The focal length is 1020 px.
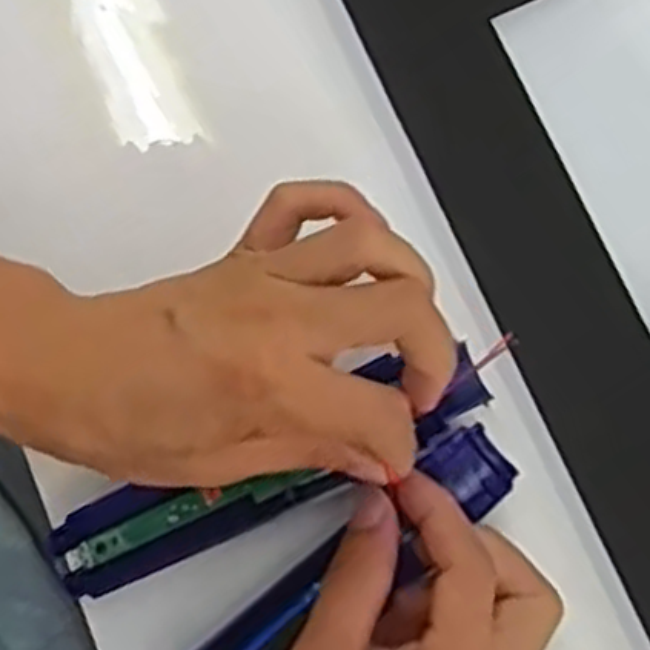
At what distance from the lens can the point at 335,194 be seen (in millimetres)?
355

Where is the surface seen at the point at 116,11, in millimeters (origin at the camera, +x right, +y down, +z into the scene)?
(-99, -148, 465)

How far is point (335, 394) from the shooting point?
0.326m

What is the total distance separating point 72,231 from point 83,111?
0.066 metres

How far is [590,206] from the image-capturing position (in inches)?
17.09

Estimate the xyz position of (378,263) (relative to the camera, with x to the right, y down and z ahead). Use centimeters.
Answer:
(1.7, -2.1, 33.5)

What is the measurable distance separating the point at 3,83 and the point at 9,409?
20.0cm

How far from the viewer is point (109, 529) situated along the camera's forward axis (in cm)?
40.5

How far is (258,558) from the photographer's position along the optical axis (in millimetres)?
417

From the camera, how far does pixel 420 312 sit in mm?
336

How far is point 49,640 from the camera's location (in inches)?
18.41

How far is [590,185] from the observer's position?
1.421 ft

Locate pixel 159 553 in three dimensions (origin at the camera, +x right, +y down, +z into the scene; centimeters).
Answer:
(-6.2, 8.3, 40.2)

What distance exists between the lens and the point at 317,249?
33.5cm
